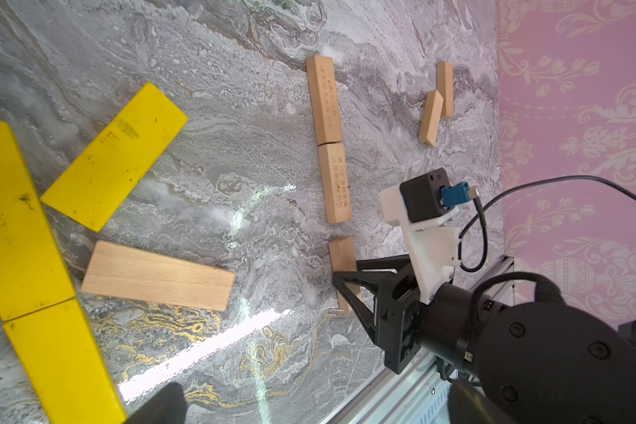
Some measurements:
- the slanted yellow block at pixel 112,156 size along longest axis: 8.9 cm.
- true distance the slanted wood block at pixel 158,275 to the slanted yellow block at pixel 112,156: 7.3 cm.
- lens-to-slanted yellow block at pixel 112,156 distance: 16.2 cm.
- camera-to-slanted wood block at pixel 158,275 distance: 18.0 cm.
